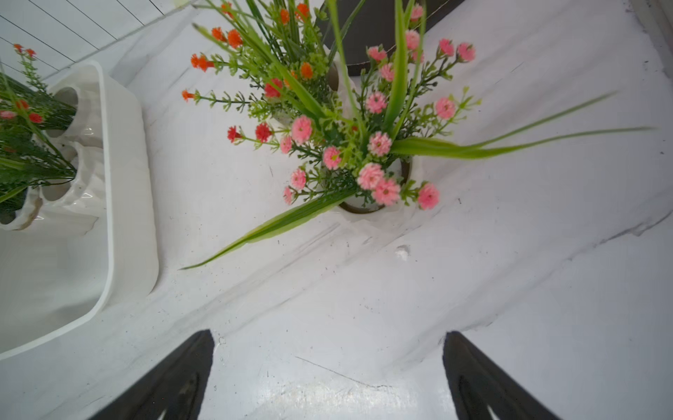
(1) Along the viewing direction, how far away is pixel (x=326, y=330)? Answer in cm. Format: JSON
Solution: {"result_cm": 24.6}
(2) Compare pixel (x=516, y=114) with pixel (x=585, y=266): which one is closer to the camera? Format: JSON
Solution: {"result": "pixel (x=585, y=266)"}
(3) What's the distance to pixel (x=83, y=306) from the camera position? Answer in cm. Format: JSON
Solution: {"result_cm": 35.9}
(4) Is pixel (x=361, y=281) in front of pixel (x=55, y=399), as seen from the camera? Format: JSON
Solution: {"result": true}
